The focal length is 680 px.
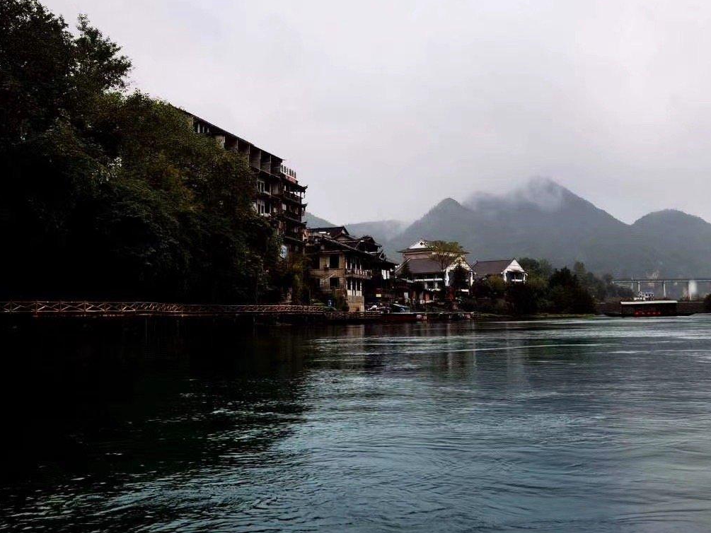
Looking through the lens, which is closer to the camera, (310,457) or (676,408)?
(310,457)

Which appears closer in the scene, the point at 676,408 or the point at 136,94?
the point at 676,408

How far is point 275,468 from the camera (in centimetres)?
942

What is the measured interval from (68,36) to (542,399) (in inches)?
1640

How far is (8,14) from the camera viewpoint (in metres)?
37.8

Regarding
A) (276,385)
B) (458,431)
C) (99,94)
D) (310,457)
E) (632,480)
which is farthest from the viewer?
(99,94)

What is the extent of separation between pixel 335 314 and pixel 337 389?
5836 centimetres

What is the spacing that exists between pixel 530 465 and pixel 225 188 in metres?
52.1

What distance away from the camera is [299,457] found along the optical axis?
10.1m

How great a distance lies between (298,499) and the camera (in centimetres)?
786

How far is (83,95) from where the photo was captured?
4198cm

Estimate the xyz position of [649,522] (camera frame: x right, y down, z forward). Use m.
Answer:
(2.86, 2.48, 6.71)

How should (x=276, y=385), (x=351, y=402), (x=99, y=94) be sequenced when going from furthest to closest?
(x=99, y=94), (x=276, y=385), (x=351, y=402)

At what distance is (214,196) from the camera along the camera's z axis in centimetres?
5840

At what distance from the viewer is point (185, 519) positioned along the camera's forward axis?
7.13m

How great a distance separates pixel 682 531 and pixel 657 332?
53312 millimetres

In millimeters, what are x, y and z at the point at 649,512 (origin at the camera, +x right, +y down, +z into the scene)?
(3010, 2505, 7069)

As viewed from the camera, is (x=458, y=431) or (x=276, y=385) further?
(x=276, y=385)

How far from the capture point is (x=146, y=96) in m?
54.6

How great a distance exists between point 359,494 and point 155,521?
2236 millimetres

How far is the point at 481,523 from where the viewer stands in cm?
681

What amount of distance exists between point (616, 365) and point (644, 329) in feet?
143

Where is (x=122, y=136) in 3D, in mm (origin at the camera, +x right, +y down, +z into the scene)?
(-16094, -8992, 47447)
